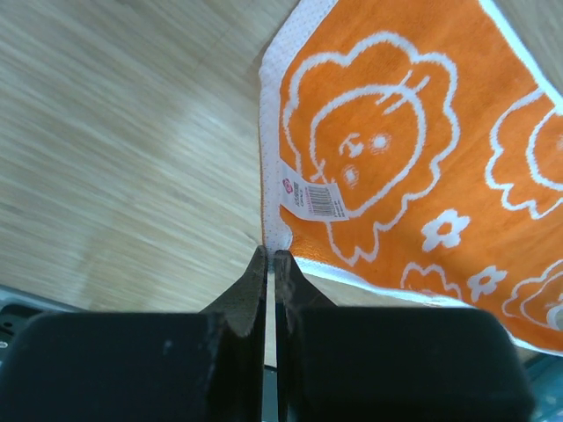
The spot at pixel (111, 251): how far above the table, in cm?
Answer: 0.0
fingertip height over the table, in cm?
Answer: 11.7
